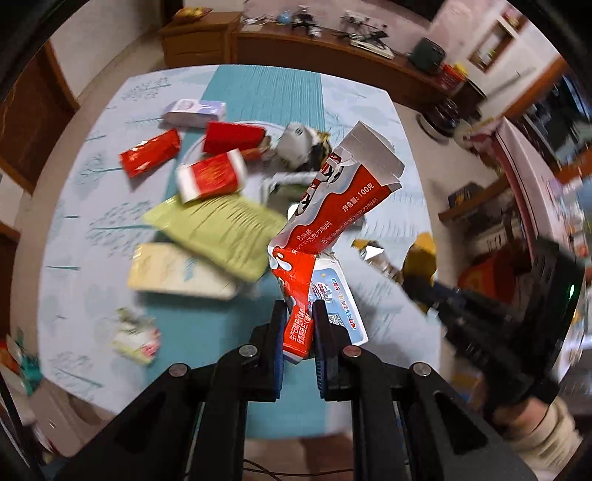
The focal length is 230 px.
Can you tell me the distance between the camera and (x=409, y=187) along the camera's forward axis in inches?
13.37

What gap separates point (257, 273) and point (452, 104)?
1974 mm

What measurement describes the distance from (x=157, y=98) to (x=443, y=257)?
4.695 ft

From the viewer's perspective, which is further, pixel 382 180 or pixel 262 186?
pixel 262 186

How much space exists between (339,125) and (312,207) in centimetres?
29.5

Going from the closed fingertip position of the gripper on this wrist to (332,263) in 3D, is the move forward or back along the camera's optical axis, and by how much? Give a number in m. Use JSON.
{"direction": "forward", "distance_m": 0.038}

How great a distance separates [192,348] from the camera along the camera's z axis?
221 millimetres

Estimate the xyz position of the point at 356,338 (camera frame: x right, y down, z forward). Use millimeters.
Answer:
(40, 58, 138)

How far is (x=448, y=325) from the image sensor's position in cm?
13.3

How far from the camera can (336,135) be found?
34.1cm

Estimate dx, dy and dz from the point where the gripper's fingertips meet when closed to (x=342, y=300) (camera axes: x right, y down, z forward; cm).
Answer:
(3.2, 0.0, 2.0)

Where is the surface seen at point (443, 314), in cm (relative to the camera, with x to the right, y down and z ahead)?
(11.5, 5.0, 14.6)

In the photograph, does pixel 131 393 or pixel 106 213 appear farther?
pixel 106 213

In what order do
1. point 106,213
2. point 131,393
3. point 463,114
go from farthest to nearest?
point 463,114, point 106,213, point 131,393

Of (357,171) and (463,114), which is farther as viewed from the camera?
(463,114)

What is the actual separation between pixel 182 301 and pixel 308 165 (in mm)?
220

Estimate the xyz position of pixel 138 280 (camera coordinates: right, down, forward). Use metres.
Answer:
(-0.160, 0.031, 0.192)

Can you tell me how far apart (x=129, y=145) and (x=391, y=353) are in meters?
0.504

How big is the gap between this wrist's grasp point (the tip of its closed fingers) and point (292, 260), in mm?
33

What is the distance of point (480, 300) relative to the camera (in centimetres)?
15.7

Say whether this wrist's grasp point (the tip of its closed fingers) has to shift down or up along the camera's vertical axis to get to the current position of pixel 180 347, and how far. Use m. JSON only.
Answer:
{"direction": "down", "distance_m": 0.076}

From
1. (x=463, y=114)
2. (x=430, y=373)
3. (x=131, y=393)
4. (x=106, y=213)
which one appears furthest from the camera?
(x=463, y=114)

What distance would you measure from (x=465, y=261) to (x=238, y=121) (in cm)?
146.6

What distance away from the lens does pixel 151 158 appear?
0.258m

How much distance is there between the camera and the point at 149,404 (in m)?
0.049

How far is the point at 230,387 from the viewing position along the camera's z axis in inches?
2.36

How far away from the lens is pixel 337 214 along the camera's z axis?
5.13 inches
